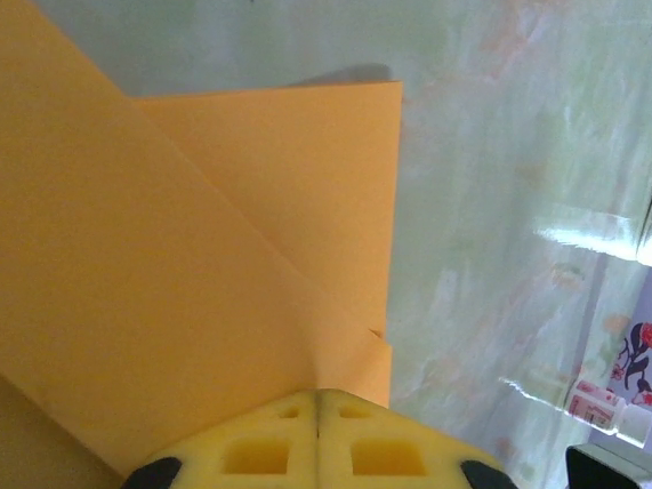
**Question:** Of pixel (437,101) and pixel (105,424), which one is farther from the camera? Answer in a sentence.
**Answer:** Pixel (437,101), it's more distant.

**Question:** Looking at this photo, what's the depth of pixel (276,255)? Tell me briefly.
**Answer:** Estimated at 7.3 cm.

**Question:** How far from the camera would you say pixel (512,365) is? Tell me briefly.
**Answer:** Around 20.3 cm.

